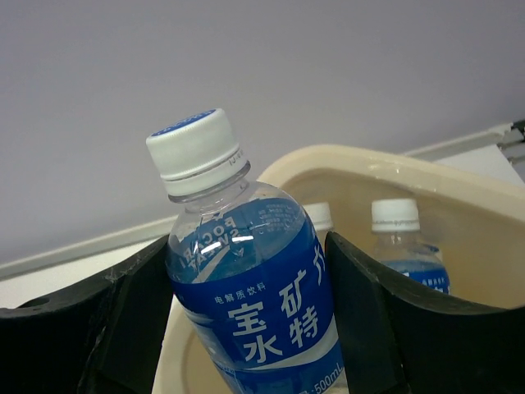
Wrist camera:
**Would a gripper starting at the left edge of the image have less or more risk of hitting the bin at (471, 213) than one at the right edge?**
less

**A hand reaching in from which edge of the photo is less likely to knock the bin at (471, 213), left or right?**
left

